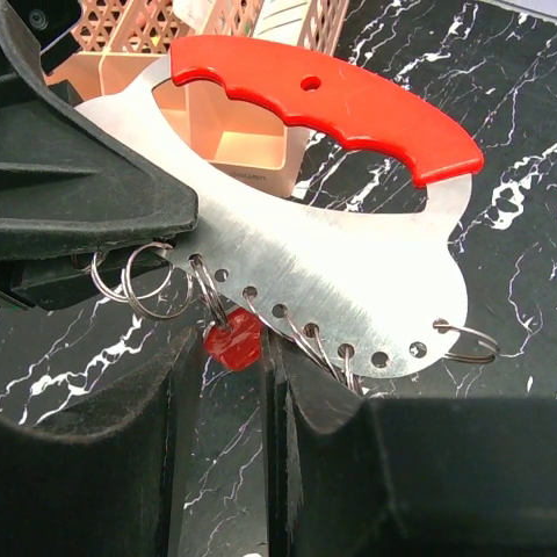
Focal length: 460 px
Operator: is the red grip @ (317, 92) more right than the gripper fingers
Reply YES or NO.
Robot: YES.
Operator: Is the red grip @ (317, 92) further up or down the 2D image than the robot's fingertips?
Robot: Up.
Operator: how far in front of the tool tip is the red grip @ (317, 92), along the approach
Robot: Approx. 2.2 inches.
